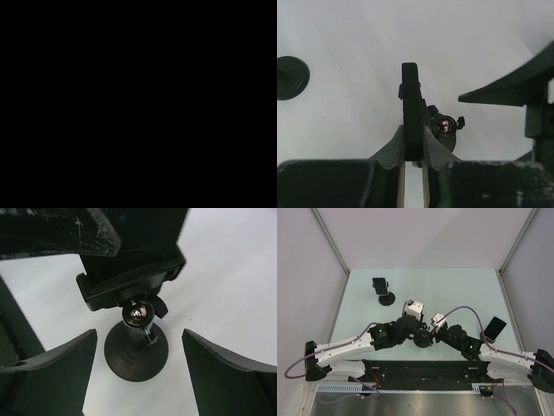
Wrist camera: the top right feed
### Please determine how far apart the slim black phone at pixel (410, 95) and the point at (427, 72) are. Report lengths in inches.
11.8in

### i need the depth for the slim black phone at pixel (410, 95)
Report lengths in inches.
4.9in

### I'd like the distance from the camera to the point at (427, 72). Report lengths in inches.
16.3in

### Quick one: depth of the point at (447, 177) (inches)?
1.6in

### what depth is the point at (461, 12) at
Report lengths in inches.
18.0in

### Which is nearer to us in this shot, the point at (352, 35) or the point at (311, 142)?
The point at (311, 142)

